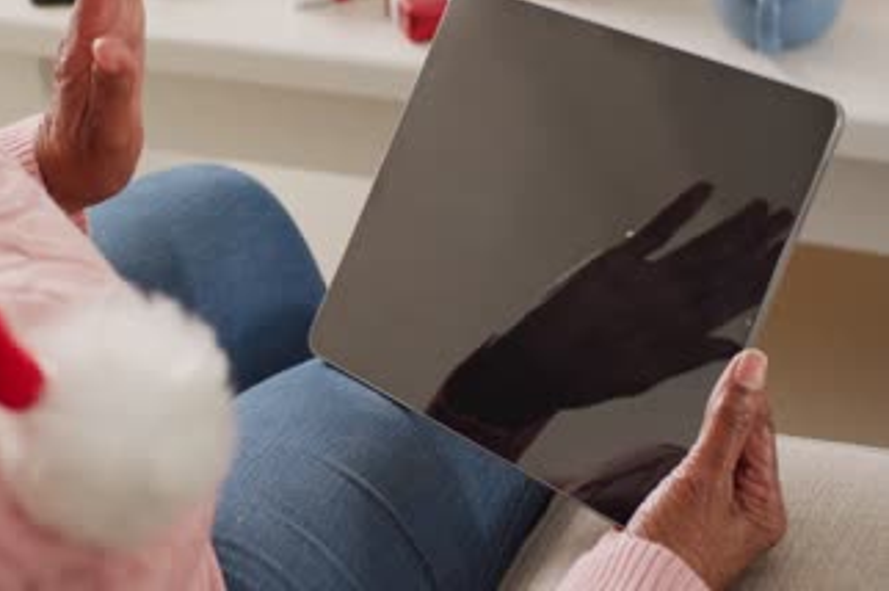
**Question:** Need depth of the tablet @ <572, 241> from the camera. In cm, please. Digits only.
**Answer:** 158.9

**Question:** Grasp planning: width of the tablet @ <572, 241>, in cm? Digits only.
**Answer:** 23.3

